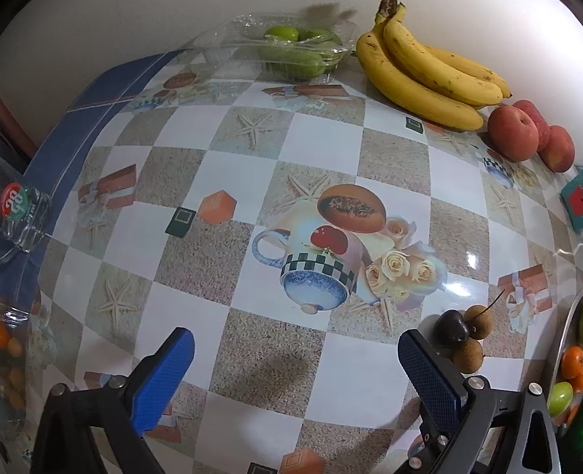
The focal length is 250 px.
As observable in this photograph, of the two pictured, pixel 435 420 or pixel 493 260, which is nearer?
pixel 435 420

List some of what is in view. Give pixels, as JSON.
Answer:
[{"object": "glass mug", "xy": [11, 212]}]

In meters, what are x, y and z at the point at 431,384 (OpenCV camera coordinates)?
(0.053, 0.054, 0.069)

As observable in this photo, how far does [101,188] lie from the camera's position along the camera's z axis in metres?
0.201

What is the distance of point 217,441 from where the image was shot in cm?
11.9

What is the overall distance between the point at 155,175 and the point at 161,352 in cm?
17.6

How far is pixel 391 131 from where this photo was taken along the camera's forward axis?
0.212 m

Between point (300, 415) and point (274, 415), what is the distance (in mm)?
17

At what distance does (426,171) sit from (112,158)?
12.68 inches

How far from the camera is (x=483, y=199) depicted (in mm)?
184

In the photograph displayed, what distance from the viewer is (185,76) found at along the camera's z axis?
0.892 feet

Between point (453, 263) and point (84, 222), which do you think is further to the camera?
point (84, 222)

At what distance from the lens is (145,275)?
0.547 feet

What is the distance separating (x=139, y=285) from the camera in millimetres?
164

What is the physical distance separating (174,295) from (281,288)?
0.079m

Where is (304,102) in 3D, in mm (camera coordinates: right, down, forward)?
(13, -140, 229)

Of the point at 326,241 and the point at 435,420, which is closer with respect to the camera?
the point at 435,420

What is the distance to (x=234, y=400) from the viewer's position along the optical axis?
13.3 cm
